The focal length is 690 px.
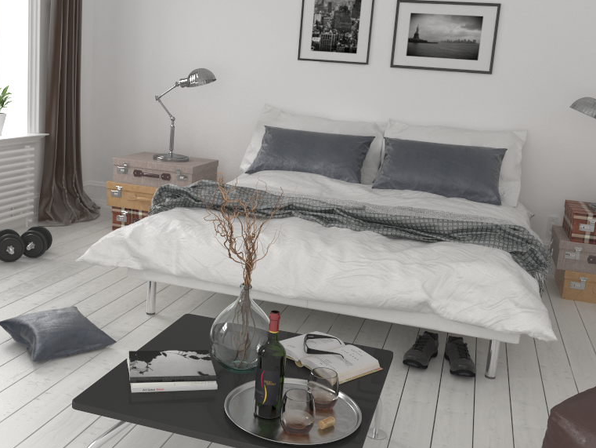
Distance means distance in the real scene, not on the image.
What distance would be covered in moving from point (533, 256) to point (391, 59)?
235 centimetres

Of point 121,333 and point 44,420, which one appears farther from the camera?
point 121,333

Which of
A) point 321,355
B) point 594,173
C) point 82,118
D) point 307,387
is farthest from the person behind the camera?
point 82,118

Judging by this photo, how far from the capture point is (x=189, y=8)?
5459 millimetres

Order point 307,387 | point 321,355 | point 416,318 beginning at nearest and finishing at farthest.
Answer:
point 307,387 → point 321,355 → point 416,318

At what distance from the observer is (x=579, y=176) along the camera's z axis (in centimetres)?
498

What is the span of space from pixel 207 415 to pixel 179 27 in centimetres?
420

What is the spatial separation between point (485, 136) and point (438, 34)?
0.83 metres

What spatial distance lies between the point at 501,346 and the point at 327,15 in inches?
112

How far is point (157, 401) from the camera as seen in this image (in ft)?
6.57

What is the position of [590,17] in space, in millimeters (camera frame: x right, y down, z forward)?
(1983, -1398, 4762)

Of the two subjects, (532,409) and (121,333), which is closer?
(532,409)

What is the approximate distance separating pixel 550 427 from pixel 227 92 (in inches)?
158

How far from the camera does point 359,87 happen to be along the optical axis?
17.2 ft

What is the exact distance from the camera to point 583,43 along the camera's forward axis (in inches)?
189

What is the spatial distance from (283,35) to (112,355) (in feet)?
10.3

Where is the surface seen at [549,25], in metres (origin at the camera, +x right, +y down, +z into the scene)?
(1.73, -1.37, 4.84)

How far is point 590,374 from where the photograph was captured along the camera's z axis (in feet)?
10.9

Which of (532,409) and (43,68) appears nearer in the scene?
(532,409)

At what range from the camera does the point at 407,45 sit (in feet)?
16.7

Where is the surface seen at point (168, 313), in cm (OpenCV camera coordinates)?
(-67, 46, 359)

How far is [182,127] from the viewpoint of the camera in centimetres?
566

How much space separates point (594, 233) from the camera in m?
4.35
